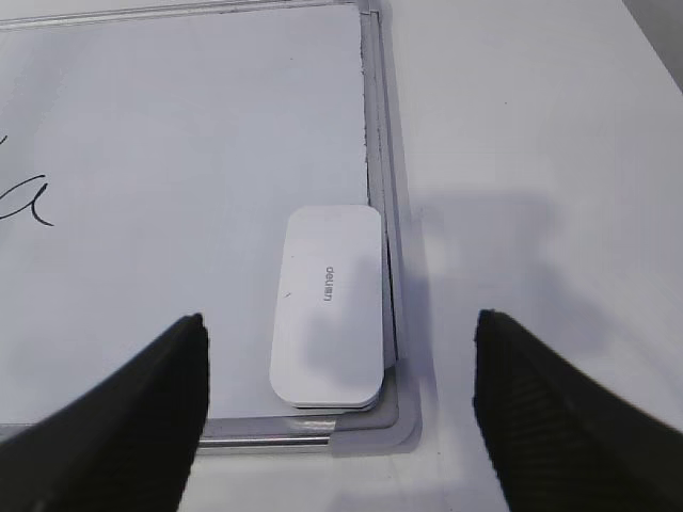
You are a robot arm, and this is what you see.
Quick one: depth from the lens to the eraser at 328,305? I'd estimate 299 mm.
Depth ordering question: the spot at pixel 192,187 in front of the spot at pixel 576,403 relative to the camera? Nope.
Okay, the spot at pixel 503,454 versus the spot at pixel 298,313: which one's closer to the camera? The spot at pixel 503,454 is closest.
